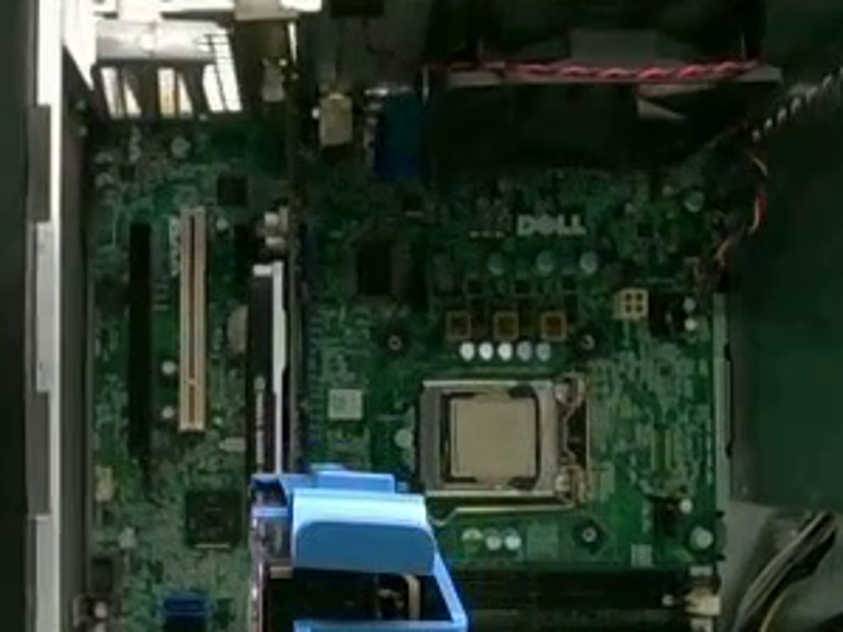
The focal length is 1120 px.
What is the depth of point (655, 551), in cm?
43.1
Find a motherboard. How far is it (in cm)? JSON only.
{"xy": [486, 334], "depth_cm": 43.5}
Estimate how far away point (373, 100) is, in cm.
41.1
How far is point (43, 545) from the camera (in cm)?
28.7
